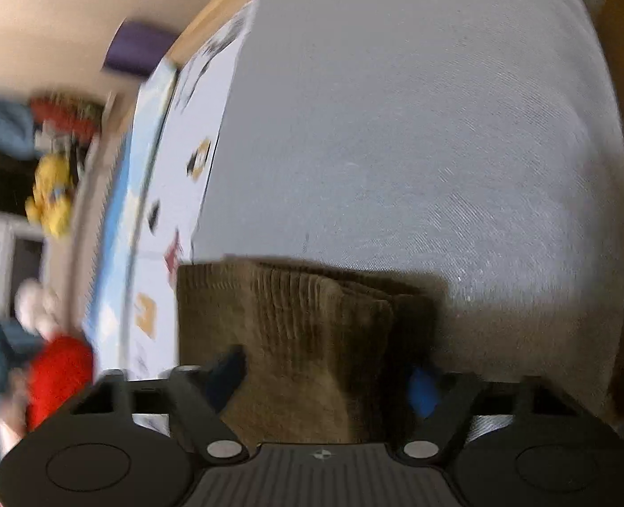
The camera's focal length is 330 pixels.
The actual distance between the surface at [246, 170] and the surface at [76, 203] is close to 48.9 in.
Between the surface at [118, 331] and the surface at [465, 347], the lens is nearest to the surface at [465, 347].
The distance between the lens and the surface at [246, 170] is 11.7 in.
Comparing the surface at [466, 335] and the surface at [64, 237], the smaller distance from the camera belongs to the surface at [466, 335].
